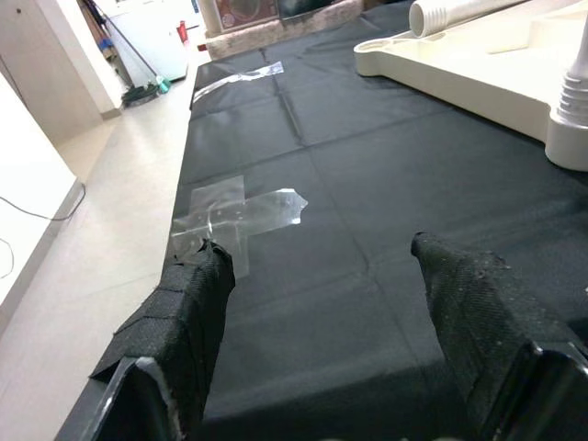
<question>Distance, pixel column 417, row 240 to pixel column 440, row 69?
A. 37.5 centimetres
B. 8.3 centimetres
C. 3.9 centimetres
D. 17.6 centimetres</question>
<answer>A.</answer>
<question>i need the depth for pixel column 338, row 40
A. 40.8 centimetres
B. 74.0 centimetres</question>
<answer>B.</answer>
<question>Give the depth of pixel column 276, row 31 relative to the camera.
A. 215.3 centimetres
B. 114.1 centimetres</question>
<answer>B.</answer>
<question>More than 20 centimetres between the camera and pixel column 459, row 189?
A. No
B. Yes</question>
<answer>B.</answer>
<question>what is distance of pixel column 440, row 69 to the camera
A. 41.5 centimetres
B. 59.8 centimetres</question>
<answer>A.</answer>
